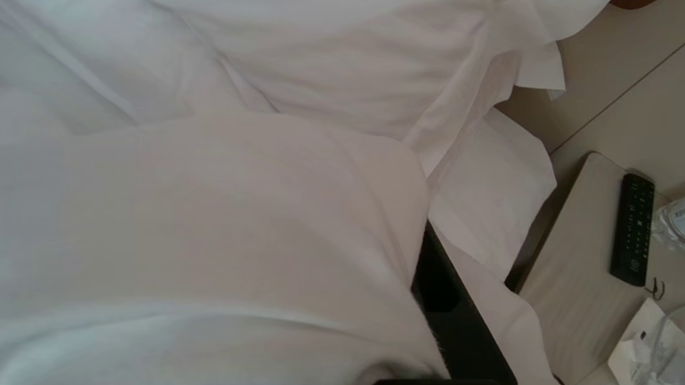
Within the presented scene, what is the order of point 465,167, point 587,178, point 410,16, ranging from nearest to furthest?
point 410,16, point 465,167, point 587,178

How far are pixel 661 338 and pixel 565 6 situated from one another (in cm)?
44.7

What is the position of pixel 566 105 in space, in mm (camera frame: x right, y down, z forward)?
(304, -118, 574)

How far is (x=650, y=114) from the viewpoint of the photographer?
0.541m

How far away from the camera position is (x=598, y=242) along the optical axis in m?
0.573

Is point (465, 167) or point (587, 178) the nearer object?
point (465, 167)

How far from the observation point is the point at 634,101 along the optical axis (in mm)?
535

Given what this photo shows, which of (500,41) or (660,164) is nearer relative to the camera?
(500,41)

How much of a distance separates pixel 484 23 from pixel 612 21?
0.858ft

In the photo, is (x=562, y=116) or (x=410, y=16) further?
(x=562, y=116)

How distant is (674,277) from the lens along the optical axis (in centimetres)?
56.5

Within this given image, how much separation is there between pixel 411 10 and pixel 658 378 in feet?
1.692

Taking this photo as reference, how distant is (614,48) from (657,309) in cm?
33.2

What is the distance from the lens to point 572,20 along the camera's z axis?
0.307 metres

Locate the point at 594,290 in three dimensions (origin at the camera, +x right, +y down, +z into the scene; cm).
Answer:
(32.8, 12.8, 54.2)

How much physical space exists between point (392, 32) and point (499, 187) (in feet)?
0.894

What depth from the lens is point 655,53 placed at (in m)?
0.482

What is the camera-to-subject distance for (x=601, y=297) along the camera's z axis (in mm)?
538

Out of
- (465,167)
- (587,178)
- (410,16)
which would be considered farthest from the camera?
(587,178)

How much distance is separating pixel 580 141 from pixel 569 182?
0.062m

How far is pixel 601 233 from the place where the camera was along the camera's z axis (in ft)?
1.902

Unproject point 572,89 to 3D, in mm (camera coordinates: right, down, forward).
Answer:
(300, -135, 552)

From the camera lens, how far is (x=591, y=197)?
60.5 centimetres
